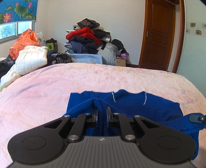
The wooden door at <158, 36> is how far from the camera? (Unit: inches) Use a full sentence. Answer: The wooden door at <158, 36> sits 71.5 inches from the camera.
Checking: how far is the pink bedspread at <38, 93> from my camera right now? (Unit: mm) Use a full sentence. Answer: The z-distance from the camera to the pink bedspread at <38, 93> is 365 millimetres.
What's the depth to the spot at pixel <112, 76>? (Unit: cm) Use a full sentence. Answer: The z-distance from the camera to the spot at pixel <112, 76> is 55.0 centimetres.
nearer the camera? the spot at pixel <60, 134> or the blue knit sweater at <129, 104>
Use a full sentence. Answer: The nearer to the camera, of the spot at pixel <60, 134> and the blue knit sweater at <129, 104>, is the spot at pixel <60, 134>.
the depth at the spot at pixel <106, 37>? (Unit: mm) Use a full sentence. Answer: Seen from the camera, the spot at pixel <106, 37> lies at a depth of 1761 millimetres.
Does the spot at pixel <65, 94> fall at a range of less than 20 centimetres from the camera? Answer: No.
